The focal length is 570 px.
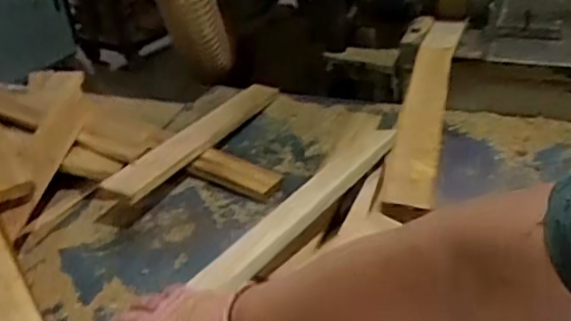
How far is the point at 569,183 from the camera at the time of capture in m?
0.317

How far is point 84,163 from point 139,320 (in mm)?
502

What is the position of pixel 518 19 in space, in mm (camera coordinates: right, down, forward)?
(526, -317, 1329)

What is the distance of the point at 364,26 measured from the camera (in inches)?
61.93

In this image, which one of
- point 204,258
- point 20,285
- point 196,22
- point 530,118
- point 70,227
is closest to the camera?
point 20,285

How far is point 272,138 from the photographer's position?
3.828 feet

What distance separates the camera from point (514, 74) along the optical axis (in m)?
1.153

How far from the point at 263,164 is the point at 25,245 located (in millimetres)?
430

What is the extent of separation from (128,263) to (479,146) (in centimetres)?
66.8

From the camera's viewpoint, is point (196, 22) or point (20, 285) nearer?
point (20, 285)

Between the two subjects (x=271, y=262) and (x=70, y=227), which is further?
(x=70, y=227)

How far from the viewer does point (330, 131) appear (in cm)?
120.1

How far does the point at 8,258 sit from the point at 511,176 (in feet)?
2.657

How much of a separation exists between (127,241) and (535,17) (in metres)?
1.044

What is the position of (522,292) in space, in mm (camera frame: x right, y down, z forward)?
(134, 75, 324)

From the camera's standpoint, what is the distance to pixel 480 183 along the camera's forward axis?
99.9cm

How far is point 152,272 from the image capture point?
2.708ft

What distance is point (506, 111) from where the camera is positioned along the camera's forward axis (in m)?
1.172

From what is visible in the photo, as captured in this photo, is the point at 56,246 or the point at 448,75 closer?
the point at 56,246

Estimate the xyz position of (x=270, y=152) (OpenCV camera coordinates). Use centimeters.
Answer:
(-3.1, -1.4, 111.7)

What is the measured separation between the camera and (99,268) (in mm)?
823

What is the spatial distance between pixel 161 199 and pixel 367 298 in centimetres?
63.1

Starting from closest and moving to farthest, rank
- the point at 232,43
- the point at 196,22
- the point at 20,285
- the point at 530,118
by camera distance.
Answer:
the point at 20,285 < the point at 530,118 < the point at 196,22 < the point at 232,43
